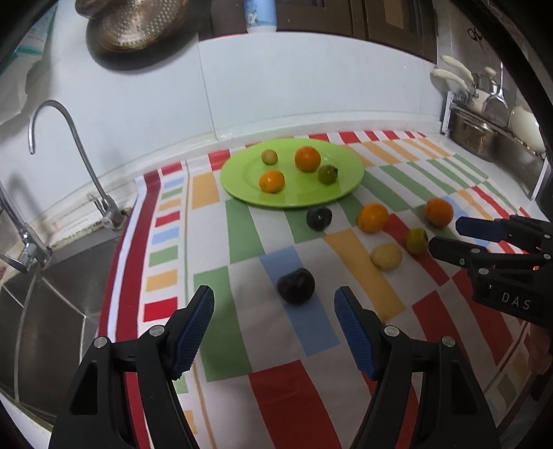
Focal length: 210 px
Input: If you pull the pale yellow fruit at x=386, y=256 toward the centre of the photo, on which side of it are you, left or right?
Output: left
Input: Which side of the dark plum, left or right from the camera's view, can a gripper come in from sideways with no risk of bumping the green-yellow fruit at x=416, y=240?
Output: left
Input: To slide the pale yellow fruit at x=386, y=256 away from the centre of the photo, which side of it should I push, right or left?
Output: left
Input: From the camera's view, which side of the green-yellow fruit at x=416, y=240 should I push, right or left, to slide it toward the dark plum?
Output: right
